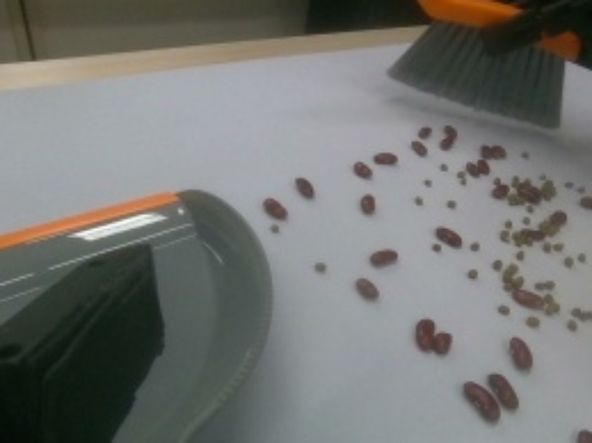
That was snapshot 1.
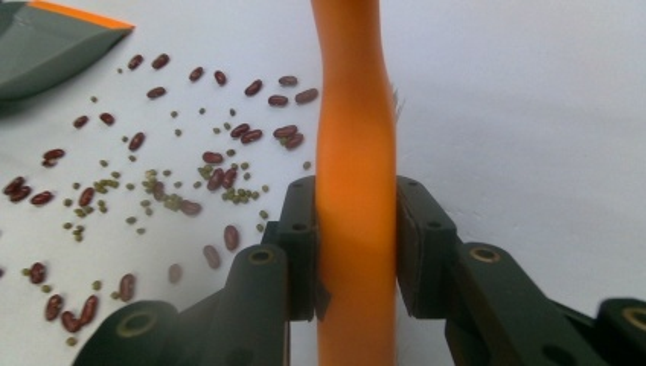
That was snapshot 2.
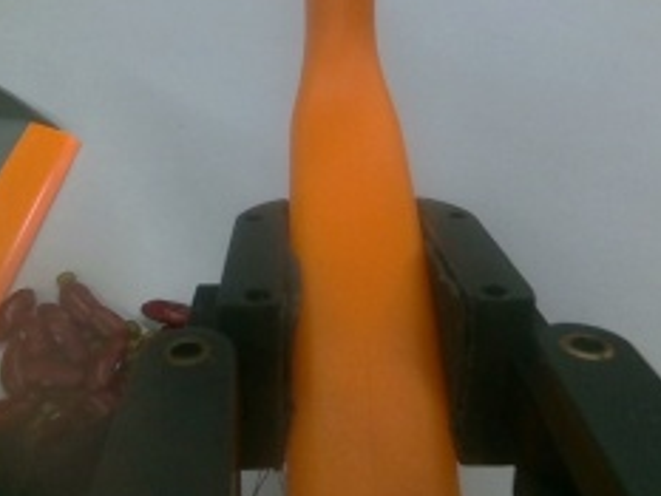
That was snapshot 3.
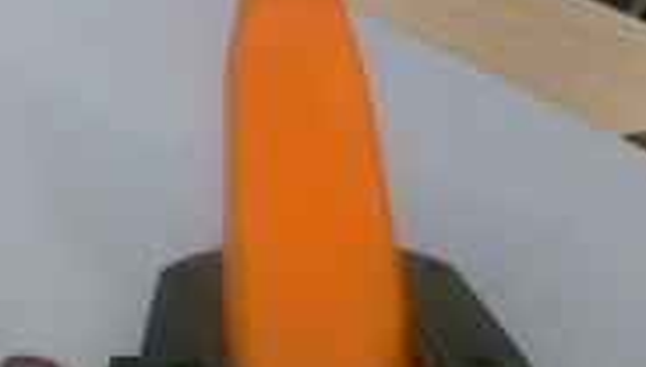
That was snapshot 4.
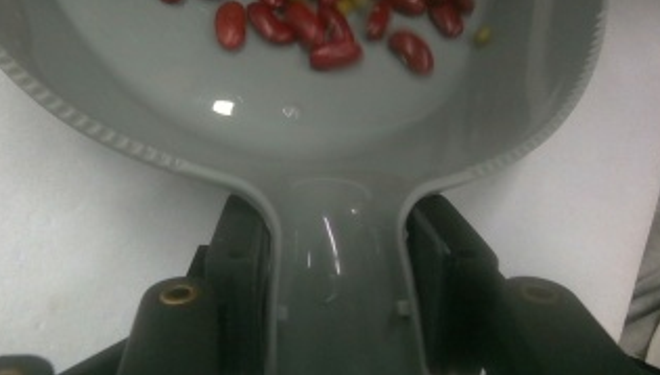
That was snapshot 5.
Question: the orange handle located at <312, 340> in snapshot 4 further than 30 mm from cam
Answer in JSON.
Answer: {"estimate": true}

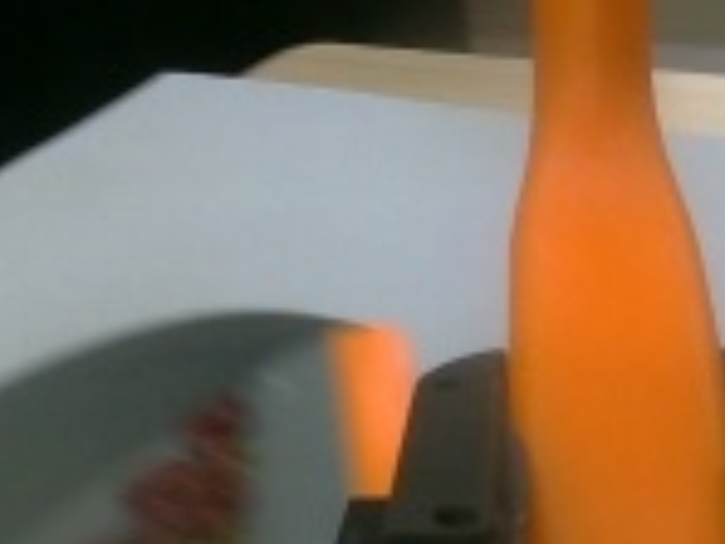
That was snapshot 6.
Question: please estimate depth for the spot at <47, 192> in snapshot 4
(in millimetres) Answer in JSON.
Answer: {"estimate_mm": 201}

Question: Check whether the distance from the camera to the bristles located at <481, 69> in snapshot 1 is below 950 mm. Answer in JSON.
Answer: {"estimate": true}

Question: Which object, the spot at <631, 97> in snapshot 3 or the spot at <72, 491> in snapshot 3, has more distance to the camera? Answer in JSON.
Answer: {"estimate": "spot at <631, 97> in snapshot 3"}

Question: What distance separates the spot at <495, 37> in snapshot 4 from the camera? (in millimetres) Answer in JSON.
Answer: {"estimate_mm": 308}

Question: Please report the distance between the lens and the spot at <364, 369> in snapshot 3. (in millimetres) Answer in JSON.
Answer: {"estimate_mm": 83}

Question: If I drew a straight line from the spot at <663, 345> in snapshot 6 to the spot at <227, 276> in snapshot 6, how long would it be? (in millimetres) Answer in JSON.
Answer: {"estimate_mm": 318}

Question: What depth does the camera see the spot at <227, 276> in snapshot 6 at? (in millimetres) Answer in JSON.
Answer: {"estimate_mm": 411}

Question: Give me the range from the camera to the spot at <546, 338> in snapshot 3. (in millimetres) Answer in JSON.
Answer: {"estimate_mm": 74}

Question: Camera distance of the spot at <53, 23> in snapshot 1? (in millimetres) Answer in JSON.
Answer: {"estimate_mm": 1329}

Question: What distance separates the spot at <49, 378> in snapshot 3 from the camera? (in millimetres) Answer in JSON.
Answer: {"estimate_mm": 150}

